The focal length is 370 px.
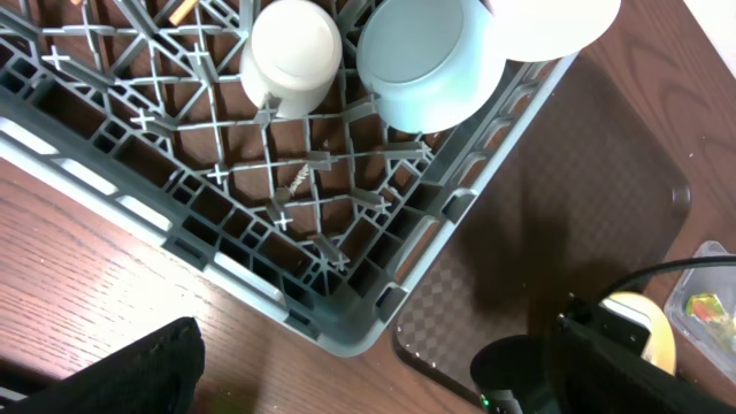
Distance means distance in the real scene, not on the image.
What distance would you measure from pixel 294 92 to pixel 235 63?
0.336ft

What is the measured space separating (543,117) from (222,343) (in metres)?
0.419

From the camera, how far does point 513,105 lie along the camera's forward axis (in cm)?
34.9

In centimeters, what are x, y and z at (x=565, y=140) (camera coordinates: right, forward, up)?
(23.4, 44.6, 8.1)

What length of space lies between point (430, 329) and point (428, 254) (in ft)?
0.526

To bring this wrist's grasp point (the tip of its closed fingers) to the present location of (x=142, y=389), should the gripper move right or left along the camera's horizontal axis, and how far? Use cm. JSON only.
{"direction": "left", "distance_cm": 4.8}

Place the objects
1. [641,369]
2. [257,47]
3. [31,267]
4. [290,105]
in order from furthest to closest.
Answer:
1. [31,267]
2. [290,105]
3. [257,47]
4. [641,369]

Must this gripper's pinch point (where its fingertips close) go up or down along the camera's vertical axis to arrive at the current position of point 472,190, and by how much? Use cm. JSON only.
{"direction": "up", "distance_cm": 4.8}

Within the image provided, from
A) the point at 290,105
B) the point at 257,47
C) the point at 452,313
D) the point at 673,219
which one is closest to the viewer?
the point at 257,47

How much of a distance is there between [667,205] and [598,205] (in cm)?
13.1

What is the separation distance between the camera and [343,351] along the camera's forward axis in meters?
0.273

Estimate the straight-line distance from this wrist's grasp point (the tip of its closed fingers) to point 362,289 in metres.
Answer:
0.247

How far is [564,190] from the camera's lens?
455 millimetres

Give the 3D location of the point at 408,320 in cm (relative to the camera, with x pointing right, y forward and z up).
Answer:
(4.2, 40.6, -12.2)

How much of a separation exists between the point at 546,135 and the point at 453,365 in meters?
0.290

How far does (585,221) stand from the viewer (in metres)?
0.472

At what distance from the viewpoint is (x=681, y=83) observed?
498mm

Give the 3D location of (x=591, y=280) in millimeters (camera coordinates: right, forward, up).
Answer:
(291, 488, -95)

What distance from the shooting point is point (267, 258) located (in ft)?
1.113

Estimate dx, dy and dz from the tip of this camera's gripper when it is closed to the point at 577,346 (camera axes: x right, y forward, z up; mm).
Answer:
(48, -12, 3)

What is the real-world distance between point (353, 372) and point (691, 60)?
1.953 ft

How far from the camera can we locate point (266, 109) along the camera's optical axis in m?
0.267

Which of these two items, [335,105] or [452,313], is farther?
[452,313]

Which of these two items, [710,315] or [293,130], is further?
[710,315]

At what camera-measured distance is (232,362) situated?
35.1 centimetres

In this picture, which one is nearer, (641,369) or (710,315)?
(641,369)

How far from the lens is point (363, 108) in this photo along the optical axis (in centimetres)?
30.1
